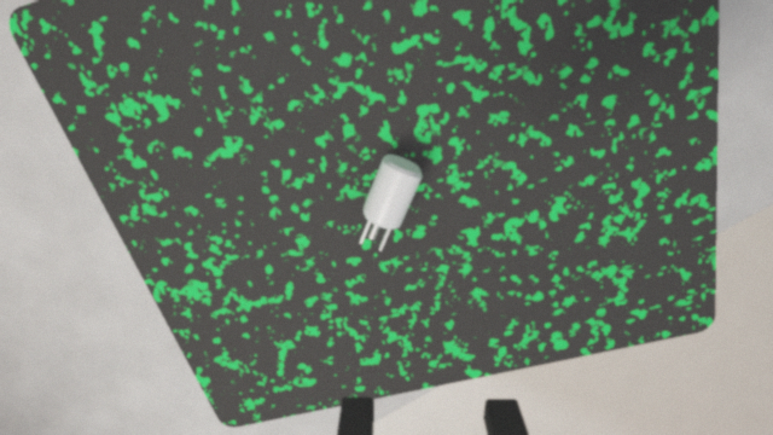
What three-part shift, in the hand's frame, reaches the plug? 1.2 cm to the left / 1.5 cm up / 13.5 cm forward
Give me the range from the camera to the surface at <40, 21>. about 23.6 cm
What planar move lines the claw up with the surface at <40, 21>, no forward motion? 20.8 cm to the left / 10.6 cm up
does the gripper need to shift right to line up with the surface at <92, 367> nope
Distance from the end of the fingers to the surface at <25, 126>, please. about 29.2 cm
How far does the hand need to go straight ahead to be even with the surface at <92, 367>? about 16.2 cm
